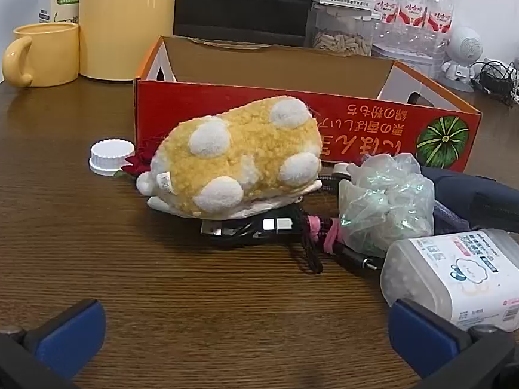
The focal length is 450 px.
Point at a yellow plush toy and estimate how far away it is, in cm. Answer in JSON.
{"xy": [239, 158], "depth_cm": 24.0}
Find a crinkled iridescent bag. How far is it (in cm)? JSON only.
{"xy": [388, 203], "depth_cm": 25.1}
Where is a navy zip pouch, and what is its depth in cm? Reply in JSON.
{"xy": [490, 200], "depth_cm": 24.9}
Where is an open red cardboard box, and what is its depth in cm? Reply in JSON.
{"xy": [369, 130], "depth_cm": 39.0}
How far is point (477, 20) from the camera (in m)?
0.838
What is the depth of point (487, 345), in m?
0.084
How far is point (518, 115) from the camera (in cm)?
73.0
